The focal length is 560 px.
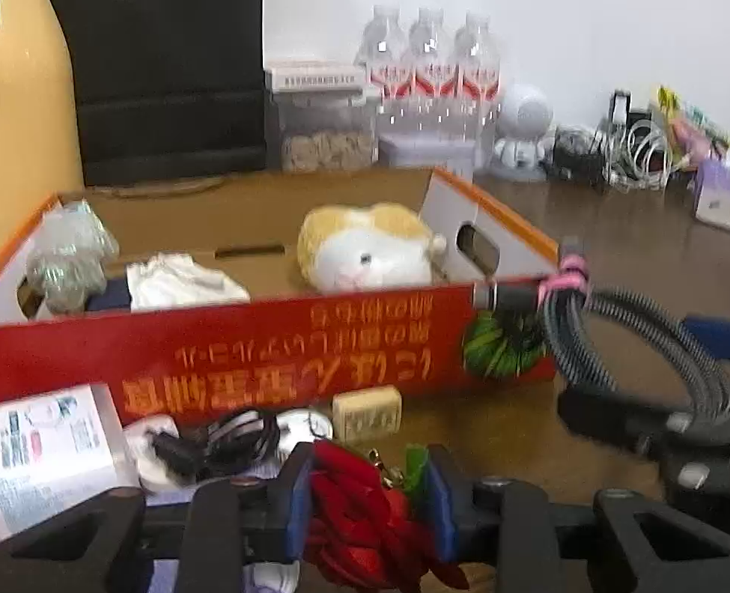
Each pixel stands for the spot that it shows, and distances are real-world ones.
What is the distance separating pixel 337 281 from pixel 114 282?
14.9cm

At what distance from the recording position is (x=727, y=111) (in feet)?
2.92

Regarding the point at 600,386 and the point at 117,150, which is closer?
the point at 600,386

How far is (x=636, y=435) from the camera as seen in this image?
149mm

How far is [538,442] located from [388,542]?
6.59 inches

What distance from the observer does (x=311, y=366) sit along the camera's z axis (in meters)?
0.27

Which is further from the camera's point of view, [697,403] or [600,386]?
[697,403]

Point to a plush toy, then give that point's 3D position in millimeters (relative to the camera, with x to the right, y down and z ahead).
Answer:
[363, 253], at (-1, -26, 334)

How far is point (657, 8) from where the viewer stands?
756 millimetres

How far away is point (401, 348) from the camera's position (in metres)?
0.27

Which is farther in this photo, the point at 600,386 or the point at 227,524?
the point at 600,386

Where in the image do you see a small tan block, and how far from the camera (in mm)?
[367,411], 260 mm

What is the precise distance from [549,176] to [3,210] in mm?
693

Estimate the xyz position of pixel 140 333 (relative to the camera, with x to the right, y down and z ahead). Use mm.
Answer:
(-99, 16, 234)

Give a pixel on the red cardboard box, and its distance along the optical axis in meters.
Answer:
[254,354], 0.254 meters

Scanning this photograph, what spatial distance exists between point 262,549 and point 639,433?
116mm

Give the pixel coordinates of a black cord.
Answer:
(218, 448)

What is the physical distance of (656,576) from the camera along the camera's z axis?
6.1 cm

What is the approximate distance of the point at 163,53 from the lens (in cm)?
51.2

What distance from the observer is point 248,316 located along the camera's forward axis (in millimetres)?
243

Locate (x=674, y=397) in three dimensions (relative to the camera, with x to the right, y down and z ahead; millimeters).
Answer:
(188, 60, 299)

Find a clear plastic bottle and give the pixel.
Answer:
(31, 463)
